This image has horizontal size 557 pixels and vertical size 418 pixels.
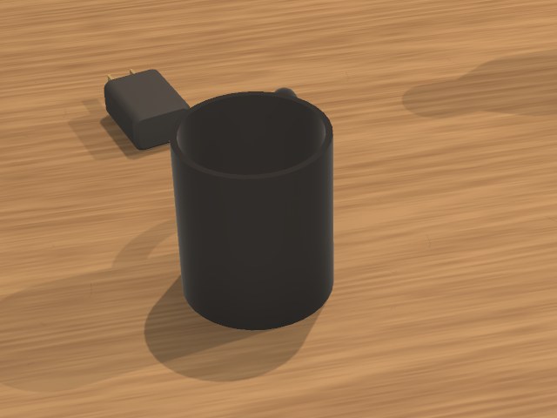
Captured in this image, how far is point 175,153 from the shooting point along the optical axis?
1.779 feet

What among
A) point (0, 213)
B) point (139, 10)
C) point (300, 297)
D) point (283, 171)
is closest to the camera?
point (283, 171)

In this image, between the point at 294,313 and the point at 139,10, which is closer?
the point at 294,313

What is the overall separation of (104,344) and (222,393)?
0.195 feet

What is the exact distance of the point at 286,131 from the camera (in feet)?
1.918

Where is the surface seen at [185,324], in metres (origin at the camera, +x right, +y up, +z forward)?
(-0.039, -0.049, 0.575)

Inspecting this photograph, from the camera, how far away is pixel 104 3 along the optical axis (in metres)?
0.823

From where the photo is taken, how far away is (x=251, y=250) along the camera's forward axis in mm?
546

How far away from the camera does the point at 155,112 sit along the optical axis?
67.8 cm

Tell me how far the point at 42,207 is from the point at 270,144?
4.98 inches

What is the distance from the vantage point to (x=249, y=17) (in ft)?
2.632

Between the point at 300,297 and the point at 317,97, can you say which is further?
the point at 317,97

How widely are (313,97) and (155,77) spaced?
0.086 meters

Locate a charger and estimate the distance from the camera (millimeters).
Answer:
(144, 107), 680 millimeters

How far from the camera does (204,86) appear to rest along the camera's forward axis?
738 millimetres

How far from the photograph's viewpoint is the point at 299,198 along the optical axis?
0.539 metres

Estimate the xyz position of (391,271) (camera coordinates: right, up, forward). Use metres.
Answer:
(0.050, -0.028, 0.601)
